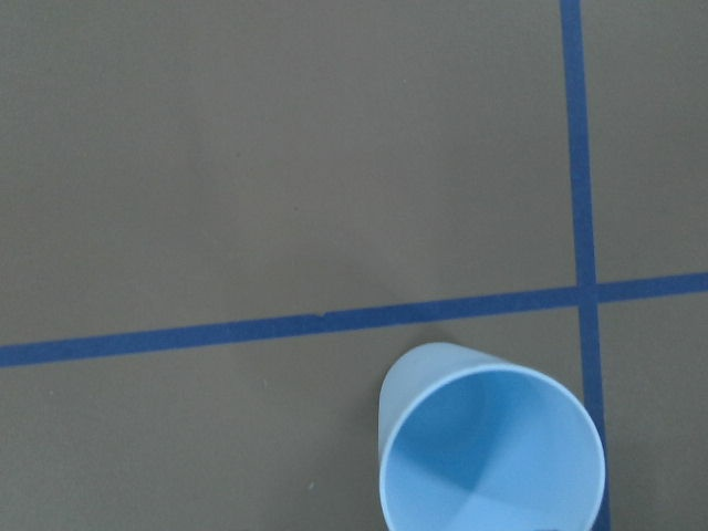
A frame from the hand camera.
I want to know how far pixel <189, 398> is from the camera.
I'd say 246mm.
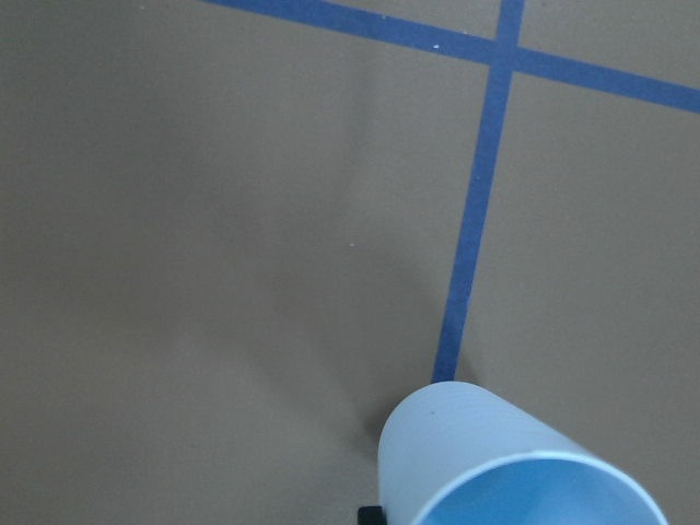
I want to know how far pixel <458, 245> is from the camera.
I'd say 213mm.
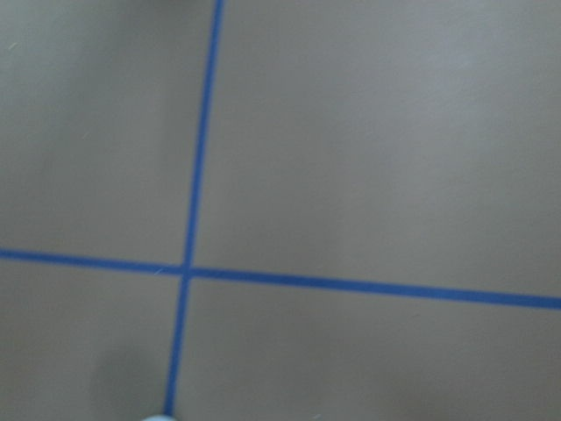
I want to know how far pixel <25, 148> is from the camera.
I'd say 437mm.
